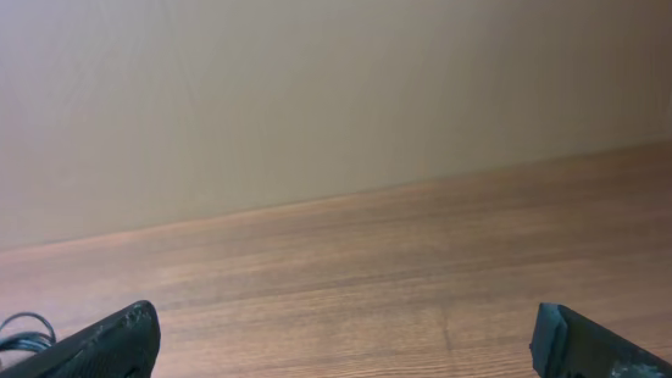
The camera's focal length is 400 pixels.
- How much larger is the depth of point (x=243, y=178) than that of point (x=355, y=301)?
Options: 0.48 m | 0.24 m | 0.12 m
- 0.24 m
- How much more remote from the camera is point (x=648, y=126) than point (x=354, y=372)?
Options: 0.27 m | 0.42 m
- 0.27 m
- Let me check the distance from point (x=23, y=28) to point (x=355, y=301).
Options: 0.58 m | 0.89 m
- 0.58 m
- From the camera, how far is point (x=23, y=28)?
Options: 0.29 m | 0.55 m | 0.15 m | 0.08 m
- 0.55 m
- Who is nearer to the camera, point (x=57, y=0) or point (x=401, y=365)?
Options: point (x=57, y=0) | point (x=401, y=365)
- point (x=401, y=365)
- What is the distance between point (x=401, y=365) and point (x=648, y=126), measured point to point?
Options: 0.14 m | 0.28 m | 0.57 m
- 0.57 m
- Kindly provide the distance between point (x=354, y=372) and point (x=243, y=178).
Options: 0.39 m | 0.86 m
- 0.39 m
